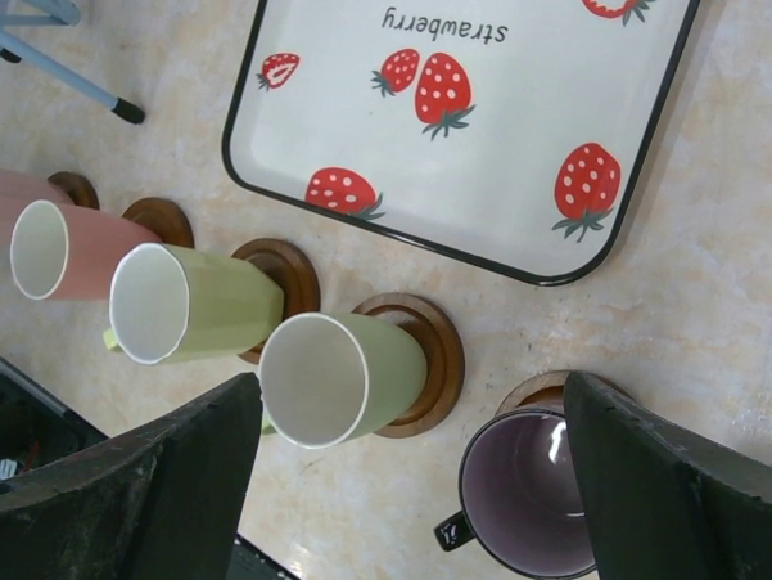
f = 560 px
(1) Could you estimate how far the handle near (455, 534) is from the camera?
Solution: Somewhere near 31.9 cm.
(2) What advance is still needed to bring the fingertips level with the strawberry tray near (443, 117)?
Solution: It's 29.8 cm.
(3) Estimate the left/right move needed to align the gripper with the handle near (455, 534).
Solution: Around 2.0 cm to the right.
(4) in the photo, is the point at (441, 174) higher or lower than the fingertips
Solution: In the photo, the point at (441, 174) appears higher than the fingertips.
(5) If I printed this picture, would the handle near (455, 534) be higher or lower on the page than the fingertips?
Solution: The handle near (455, 534) is lower in the picture.
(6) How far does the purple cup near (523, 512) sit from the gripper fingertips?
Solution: Estimated at 23.2 cm.
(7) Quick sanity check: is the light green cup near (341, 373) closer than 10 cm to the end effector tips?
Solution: Nope
